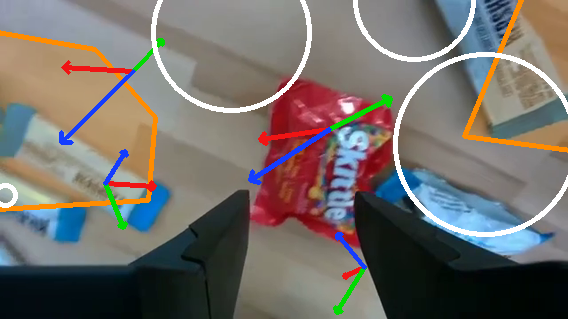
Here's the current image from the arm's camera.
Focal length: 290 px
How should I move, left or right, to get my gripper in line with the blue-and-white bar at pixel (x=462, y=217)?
Should be right.

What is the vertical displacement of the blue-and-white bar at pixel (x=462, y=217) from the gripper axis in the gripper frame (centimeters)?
Moving 2.2 centimetres down aligns it.

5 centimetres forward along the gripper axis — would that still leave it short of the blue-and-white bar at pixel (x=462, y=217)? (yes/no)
No.

